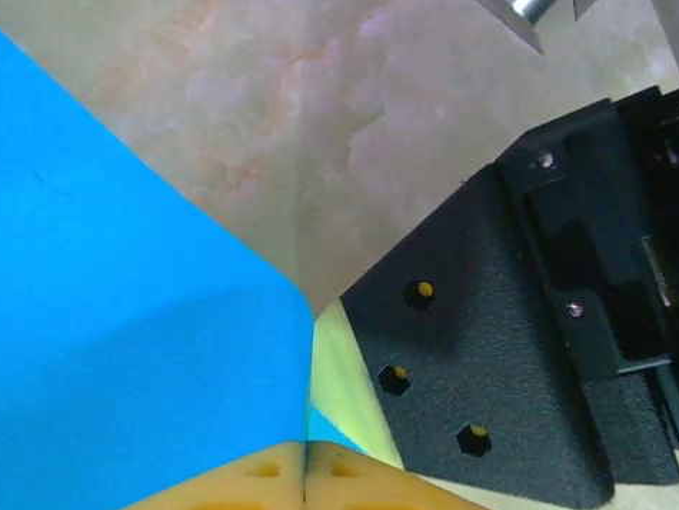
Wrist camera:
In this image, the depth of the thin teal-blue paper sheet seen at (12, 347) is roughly 11.5 centimetres.
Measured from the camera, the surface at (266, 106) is 16.3 centimetres away.
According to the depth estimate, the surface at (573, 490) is 9.5 centimetres from the camera.
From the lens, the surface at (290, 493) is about 7.2 centimetres away.
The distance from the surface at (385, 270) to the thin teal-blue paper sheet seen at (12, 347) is 8.1 centimetres.
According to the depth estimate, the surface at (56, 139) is 13.1 centimetres from the camera.
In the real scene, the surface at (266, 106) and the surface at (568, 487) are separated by 12.2 centimetres, point to point.
